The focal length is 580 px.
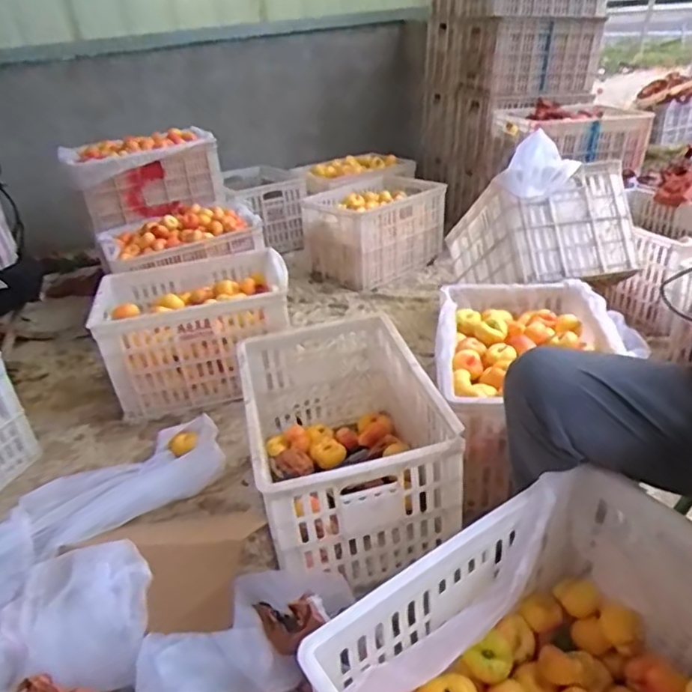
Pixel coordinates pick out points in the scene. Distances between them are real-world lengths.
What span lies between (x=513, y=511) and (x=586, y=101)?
2.02 meters

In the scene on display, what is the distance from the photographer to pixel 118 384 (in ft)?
4.61

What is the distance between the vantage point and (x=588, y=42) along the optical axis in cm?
214.4

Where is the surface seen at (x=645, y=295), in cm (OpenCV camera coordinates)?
(85.4, -14.4, 164.2)

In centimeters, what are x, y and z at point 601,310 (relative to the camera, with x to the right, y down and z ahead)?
(55.2, -7.7, 124.7)

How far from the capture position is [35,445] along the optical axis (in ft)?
4.46

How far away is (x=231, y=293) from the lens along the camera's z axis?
1575 millimetres

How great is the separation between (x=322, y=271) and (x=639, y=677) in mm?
1598

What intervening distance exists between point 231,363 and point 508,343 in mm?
686

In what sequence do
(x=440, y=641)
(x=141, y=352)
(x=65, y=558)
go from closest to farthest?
(x=440, y=641), (x=65, y=558), (x=141, y=352)

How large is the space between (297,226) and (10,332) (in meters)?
1.11

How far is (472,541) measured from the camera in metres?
0.74

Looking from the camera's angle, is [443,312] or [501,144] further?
[501,144]

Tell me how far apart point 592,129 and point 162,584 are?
1.87 metres

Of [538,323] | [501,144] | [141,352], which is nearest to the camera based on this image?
[538,323]

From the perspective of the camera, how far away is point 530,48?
6.966ft

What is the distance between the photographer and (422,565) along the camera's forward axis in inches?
28.07

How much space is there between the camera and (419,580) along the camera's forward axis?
0.71 meters

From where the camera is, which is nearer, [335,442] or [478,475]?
[478,475]

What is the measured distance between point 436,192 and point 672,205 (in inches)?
30.29

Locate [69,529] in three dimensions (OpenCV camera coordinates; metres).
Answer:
(-0.523, 0.346, 1.087)

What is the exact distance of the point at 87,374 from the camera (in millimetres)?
1690
